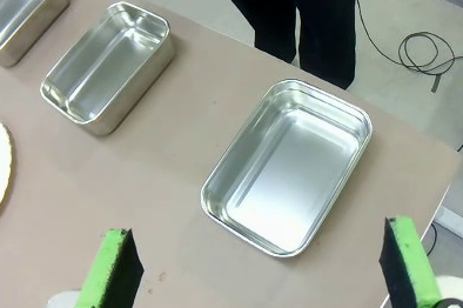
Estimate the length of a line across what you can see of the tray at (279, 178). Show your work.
Physical span ≈ 18.8 cm
Opposite edges: (242, 238), (329, 95)
Apparent span = √((329 - 242)² + (238 - 95)²) = 167 px
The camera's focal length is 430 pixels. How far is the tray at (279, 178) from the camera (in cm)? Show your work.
Distance = focal length × physical span / apparent span = 430 × 18.8 / 167 = 48.4 cm
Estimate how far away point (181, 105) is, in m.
0.556
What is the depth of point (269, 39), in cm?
128.4
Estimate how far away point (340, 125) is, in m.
0.492
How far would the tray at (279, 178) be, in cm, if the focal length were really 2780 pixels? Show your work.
Distance = focal length × physical span / apparent span = 2780 × 18.8 / 167 = 313.0 cm
